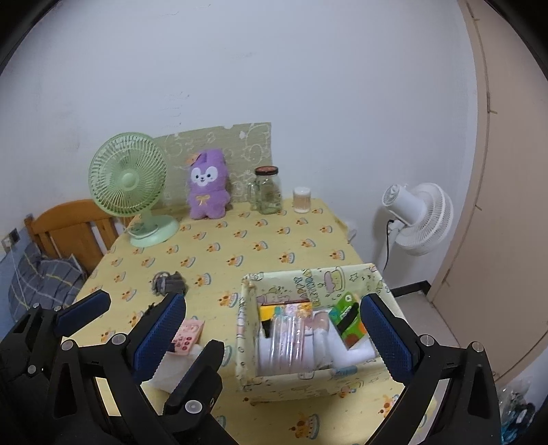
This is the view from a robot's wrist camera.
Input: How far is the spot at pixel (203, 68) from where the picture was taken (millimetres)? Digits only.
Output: 493
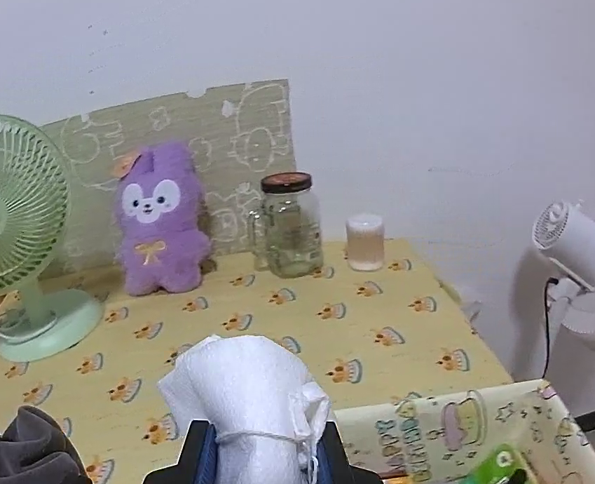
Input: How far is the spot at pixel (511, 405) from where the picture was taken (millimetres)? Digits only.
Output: 243
